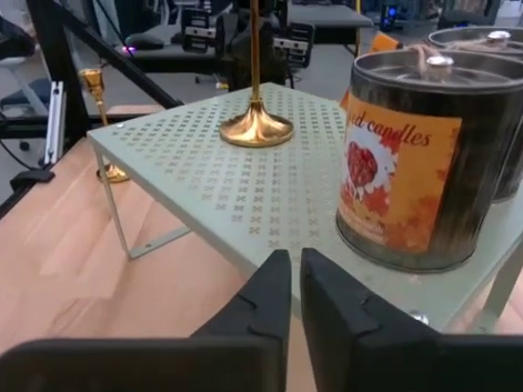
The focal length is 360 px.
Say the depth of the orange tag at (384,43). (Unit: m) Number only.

0.197

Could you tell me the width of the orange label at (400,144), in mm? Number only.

48

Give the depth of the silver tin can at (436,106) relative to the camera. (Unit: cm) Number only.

13.3

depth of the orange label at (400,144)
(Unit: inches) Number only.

5.7

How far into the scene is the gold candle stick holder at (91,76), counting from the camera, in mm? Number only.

483

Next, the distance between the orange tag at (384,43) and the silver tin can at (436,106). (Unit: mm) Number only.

83

